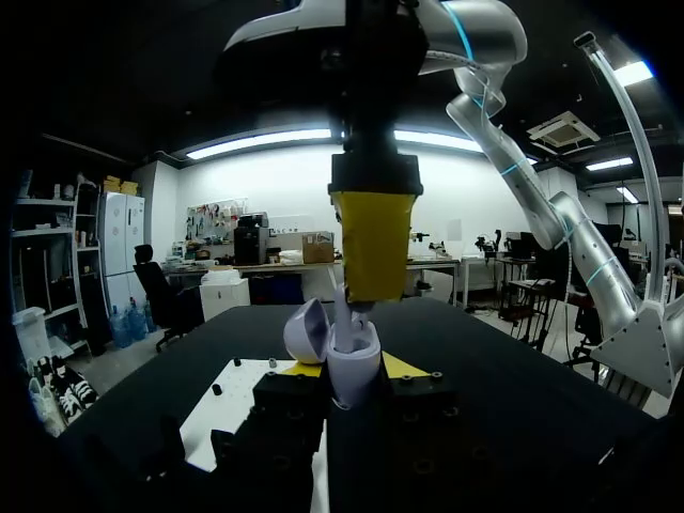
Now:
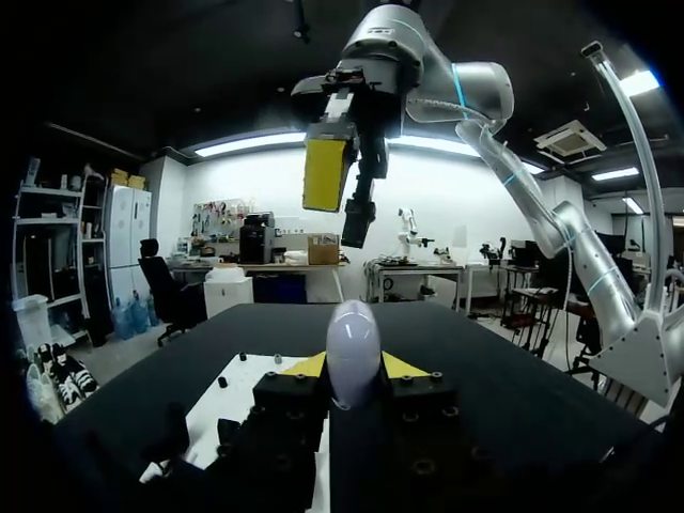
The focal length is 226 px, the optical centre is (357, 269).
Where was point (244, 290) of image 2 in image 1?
[240, 291]
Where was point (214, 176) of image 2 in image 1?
[206, 179]
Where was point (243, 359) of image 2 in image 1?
[237, 364]
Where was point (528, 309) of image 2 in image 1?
[526, 301]
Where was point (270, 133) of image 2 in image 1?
[261, 133]
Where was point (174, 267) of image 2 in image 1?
[170, 272]
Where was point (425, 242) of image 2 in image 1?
[420, 236]
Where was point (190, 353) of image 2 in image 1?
[185, 359]
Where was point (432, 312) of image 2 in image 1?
[429, 308]
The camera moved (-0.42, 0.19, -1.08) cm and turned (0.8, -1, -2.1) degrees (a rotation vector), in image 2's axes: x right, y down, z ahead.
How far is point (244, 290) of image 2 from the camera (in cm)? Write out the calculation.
Match in image 1: (240, 291)
Lens distortion: too large to triangulate
Depth by eye ≈ 206.2 cm
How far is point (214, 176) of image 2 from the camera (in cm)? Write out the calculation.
Match in image 1: (206, 179)
Lens distortion: too large to triangulate
Depth by eye ≈ 292.9 cm
